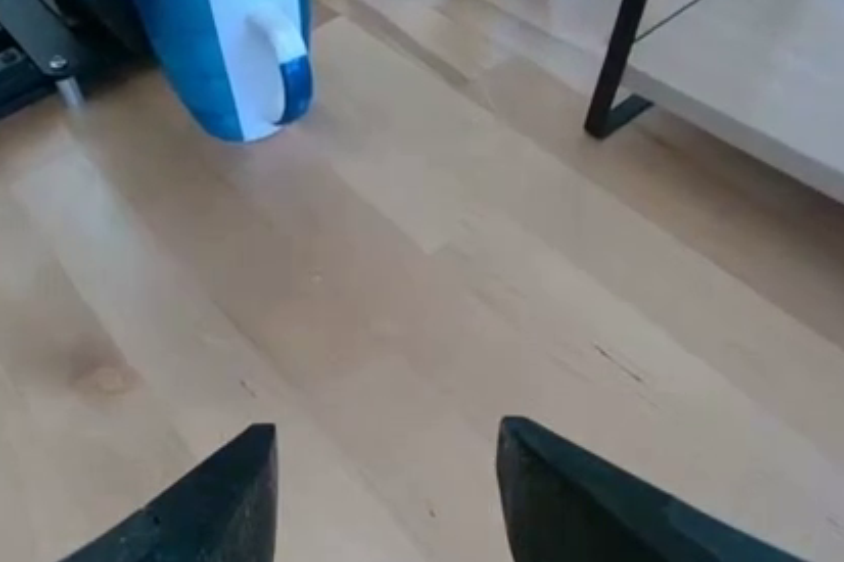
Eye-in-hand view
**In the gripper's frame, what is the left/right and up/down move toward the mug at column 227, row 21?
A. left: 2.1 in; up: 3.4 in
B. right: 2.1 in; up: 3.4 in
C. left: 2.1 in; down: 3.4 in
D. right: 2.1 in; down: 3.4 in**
A

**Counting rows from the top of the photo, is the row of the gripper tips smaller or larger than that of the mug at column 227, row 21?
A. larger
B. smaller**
A

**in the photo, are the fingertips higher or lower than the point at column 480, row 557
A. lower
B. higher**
B

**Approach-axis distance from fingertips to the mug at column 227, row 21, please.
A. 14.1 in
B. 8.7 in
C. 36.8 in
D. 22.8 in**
B

